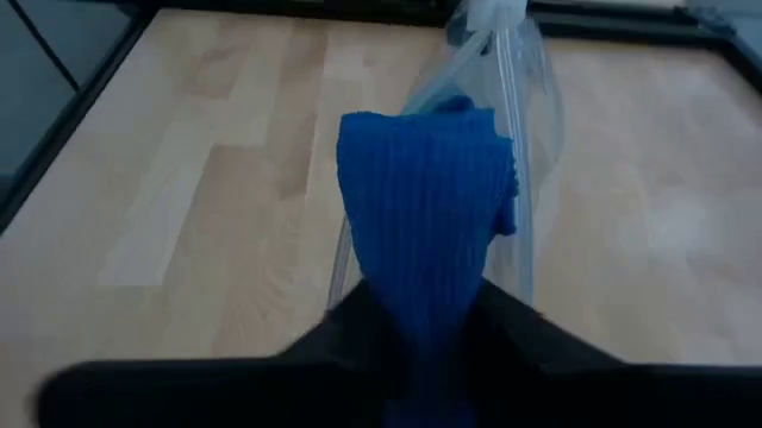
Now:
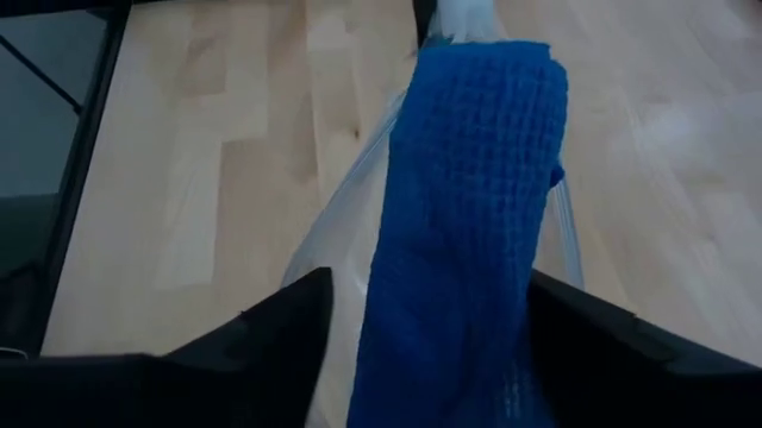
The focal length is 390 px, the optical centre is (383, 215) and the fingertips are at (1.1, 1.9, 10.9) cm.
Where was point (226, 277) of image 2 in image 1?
[176, 285]
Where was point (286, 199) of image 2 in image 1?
[265, 213]
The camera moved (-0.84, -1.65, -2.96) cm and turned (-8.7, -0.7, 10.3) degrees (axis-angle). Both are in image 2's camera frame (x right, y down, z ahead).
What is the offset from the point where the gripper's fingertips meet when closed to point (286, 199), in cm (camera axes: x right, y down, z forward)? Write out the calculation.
Same point in image 1: (265, 213)
Lens distortion: small
With the camera's turn undone = (265, 213) rotated by (8.7, 0.7, -10.3) degrees = (265, 175)
Shift in y = 175 - 199 = -24 px
Pixels from centre = 175 - 215 = -40 px
Depth = (focal length · move down - pixels from centre · move ahead) / shift = (390 · (-1.65) - (-40) · (-2.96)) / (-24) = (-643.5 - 118.4) / (-24) = -761.9 / (-24) = 31.7 cm
Right of the camera = (x - centre x) · depth / focal length = (286 - 383) · 31.7 / 390 = -7.9 cm
Down from the camera = (y - centre y) · depth / focal length = (199 - 215) · 31.7 / 390 = -1.3 cm
From the fingertips = (right, down, depth) - fingertips = (-7.9, -1.3, 31.7) - (1.1, 1.9, 10.9) = (-9.0, -3.2, 20.8) cm
Between the fingers? no
